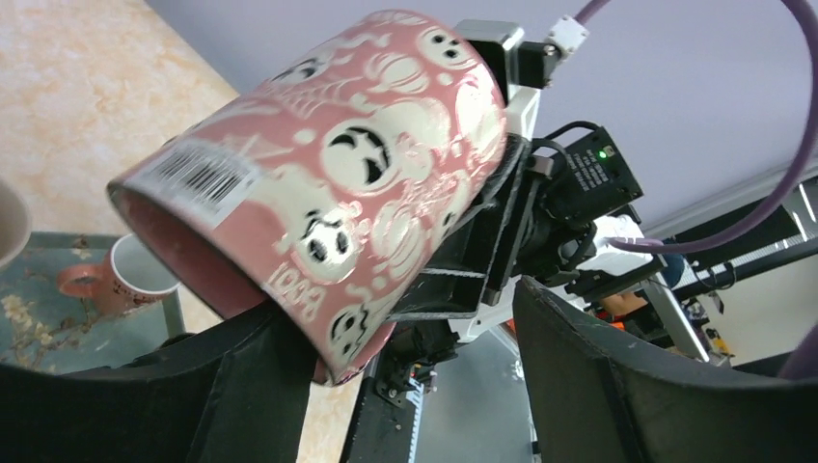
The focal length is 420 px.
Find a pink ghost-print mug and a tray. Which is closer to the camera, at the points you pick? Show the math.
Pink ghost-print mug: pixel (296, 204), depth ≈ 9.9 cm
Tray: pixel (61, 340), depth ≈ 39.1 cm
Comparison: 9.9 < 39.1
Closer: pink ghost-print mug
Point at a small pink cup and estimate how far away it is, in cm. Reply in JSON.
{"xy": [126, 282], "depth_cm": 37.5}
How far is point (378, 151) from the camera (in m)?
0.116
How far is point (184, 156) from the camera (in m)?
0.103
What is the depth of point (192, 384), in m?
0.064
